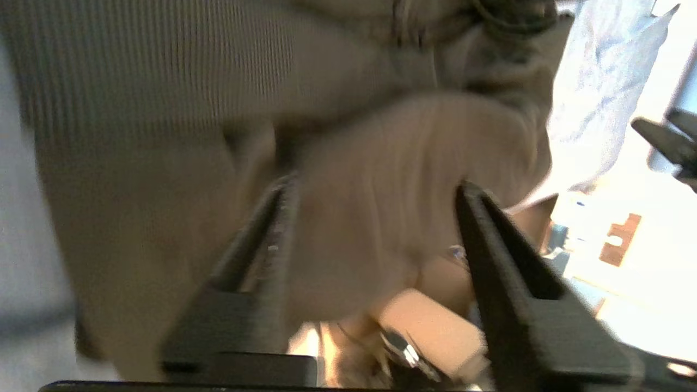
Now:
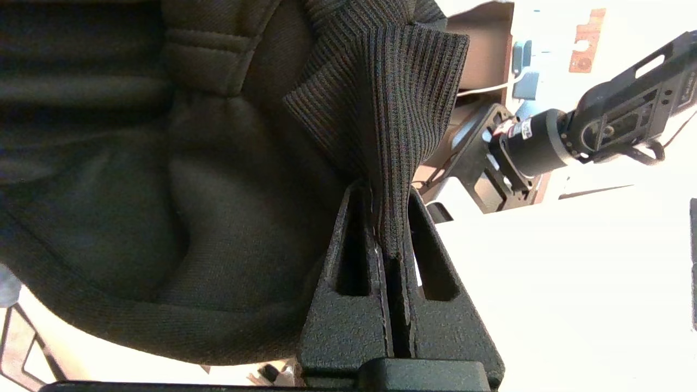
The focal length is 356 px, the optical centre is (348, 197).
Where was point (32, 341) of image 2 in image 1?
out of view
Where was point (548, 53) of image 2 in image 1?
[582, 241]
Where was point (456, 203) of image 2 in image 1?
out of view
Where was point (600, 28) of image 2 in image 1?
[634, 231]
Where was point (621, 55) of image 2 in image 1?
[651, 261]
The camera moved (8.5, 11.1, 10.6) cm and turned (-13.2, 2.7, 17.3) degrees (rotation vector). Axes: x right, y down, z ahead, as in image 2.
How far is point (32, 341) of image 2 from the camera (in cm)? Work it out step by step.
Match in image 1: out of view, so can't triangulate
Depth ≈ 51.7 cm
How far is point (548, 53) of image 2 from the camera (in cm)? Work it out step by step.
Match in image 1: (582, 241)
Lens distortion: small
Without the rotation = (582, 241) rotated by (13.2, -2.7, -17.3) degrees = (553, 91)
Disparity in y = 91 - 53 = 38 px
Pixels from centre = 91 - 197 = -106 px
Depth = (focal length * move down - pixels from centre * move ahead) / disparity = (356 * 11.1 - (-106) * 10.6) / 38 = (3951.6 - (-1123.6)) / 38 = 5075.2 / 38 = 133.6 cm
